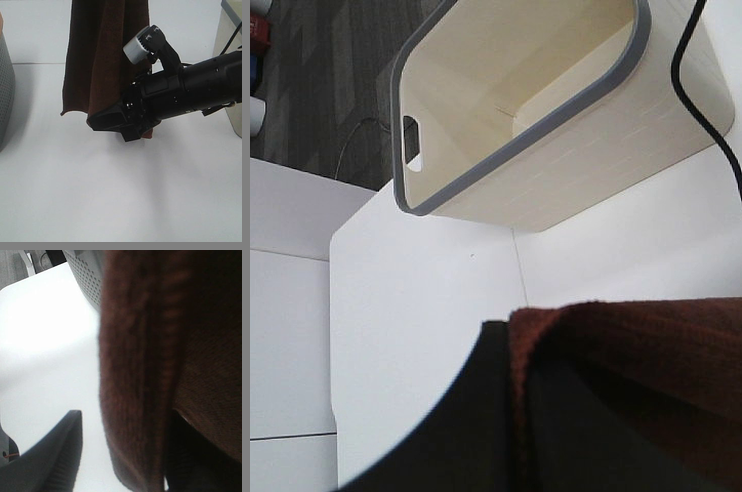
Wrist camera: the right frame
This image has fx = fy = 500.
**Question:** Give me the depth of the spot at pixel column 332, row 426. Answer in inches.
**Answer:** 41.8 inches

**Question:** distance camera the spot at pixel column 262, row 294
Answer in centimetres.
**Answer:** 109.3 centimetres

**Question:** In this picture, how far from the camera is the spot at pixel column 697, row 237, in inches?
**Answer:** 21.0 inches

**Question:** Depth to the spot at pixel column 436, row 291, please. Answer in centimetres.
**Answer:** 87.6 centimetres

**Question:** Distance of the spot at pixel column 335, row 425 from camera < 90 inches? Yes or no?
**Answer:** yes

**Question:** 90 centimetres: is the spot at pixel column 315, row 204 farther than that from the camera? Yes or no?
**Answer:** yes

